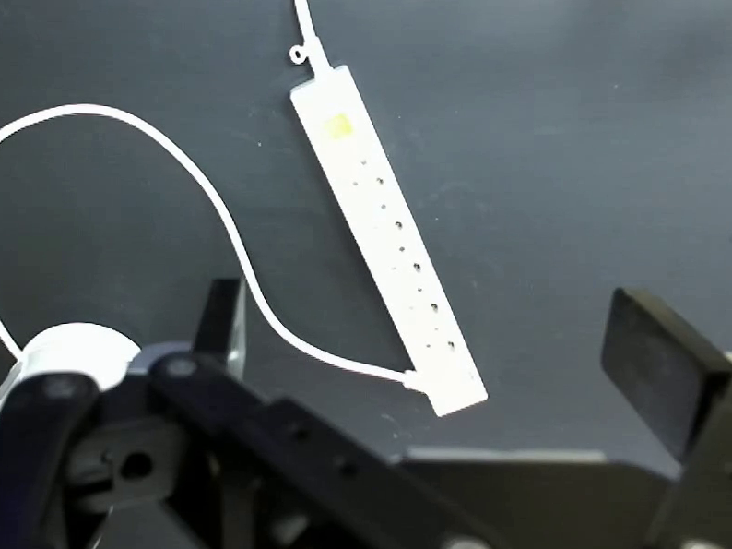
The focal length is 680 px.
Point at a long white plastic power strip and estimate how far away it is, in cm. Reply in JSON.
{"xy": [328, 102], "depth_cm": 53.1}
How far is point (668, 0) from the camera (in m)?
0.540
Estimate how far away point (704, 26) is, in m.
0.546
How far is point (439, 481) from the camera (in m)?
0.090
